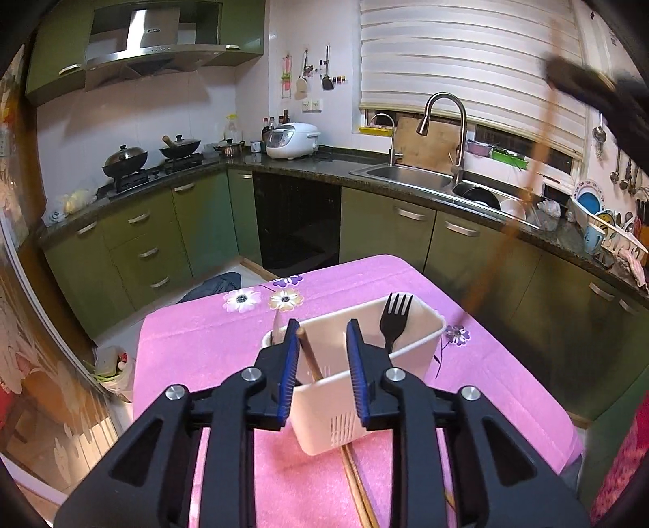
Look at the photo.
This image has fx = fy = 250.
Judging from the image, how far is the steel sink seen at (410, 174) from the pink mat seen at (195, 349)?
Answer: 114.5 cm
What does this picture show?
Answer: It shows a gripper's view of a white utensil basket on a pink-covered table in a kitchen with green cabinets.
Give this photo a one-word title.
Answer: Kitchen
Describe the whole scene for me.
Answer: A black two-jawed gripper reaches over a table with a pink floral cover, where a white basket holds a black fork and other utensils. Behind it is a kitchen with green cabinets, dark countertops, a sink under a window with a white blind, and a stove with two dark pans below a range hood.
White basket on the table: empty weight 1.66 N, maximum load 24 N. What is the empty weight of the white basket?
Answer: 1.66 N
